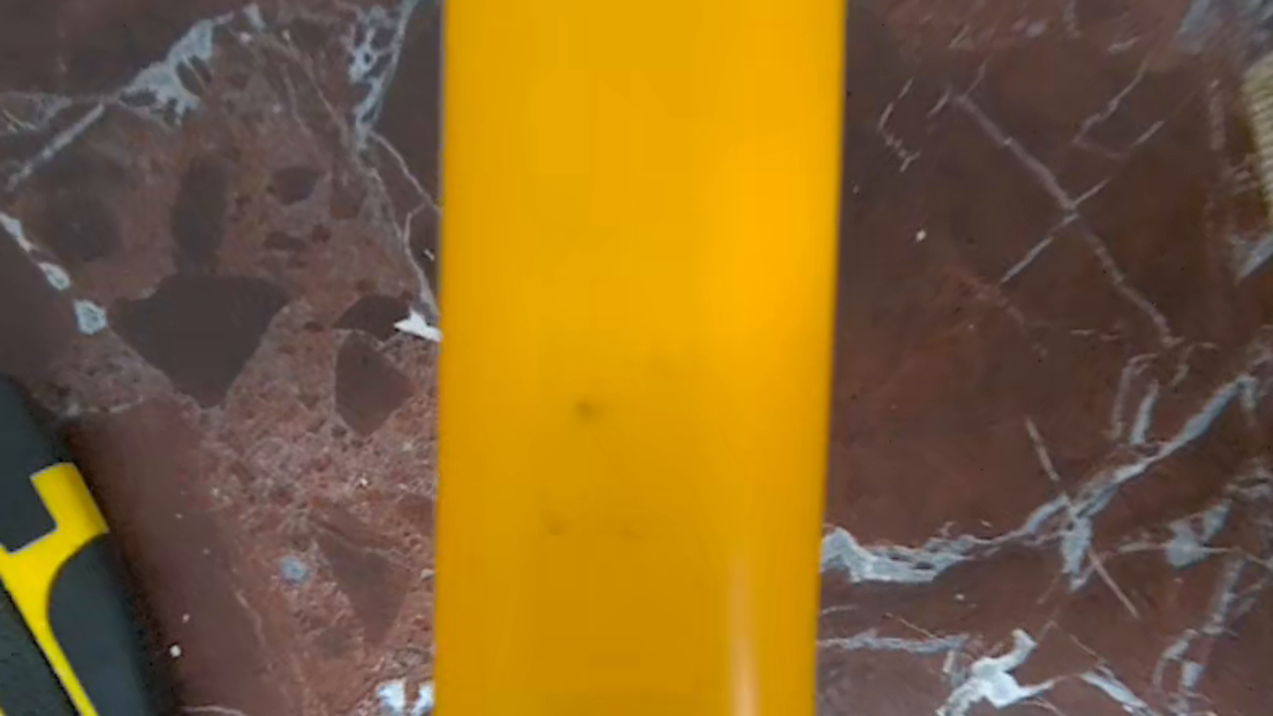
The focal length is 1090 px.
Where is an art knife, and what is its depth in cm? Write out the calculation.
Location: (639, 396)
Endpoints: (439, 498), (825, 496)
Span in the image = √((825 − 439)² + (498 − 496)²) = 386 px
Real span ≈ 2.6 cm
Depth = focal length × real span ÷ span in the image = 1090 × 2.6 ÷ 386 = 7.3 cm
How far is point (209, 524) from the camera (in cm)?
21.1
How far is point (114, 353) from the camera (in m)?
0.21
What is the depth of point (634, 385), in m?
0.07
